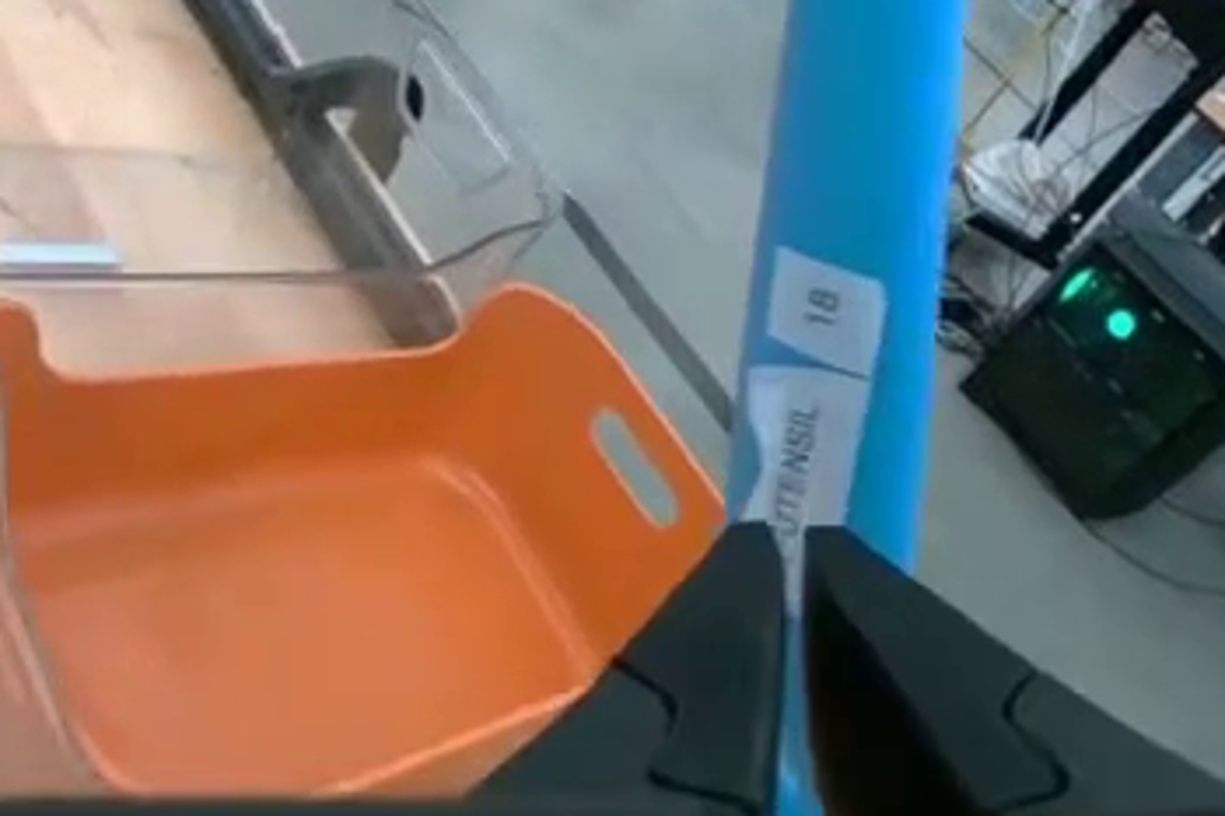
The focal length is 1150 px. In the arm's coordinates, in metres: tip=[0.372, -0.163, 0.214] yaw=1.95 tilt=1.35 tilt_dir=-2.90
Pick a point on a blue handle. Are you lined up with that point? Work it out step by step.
Blue handle: at (866, 159)
Where the gripper would land if lowered straight down: (794, 568)
Gap right in the picture: about -0.016 m (measured in the arm's xy plane; from this camera angle, the point appears right of the landing spot)
Gap up in the picture: about 0.005 m
Picture right, in the arm's axes = (cos(yaw), sin(yaw)) = (cos(1.95), sin(1.95)) = (-0.370, 0.929)
Picture up, in the arm's axes = (-sin(yaw), cos(yaw)) = (-0.929, -0.370)
Move = gap right * picture right + gap up * picture up = -0.016 * (-0.370, 0.929) + 0.005 * (-0.929, -0.370) = (0.001, -0.017) m
New position = tip + move = (0.372, -0.163) + (0.001, -0.017) = (0.373, -0.180) m
Length of the move = sqrt(0.001^2 + (-0.017)^2) = 0.017 m
Lined up (within 0.02 m)? 0.017 < 0.02, so yes
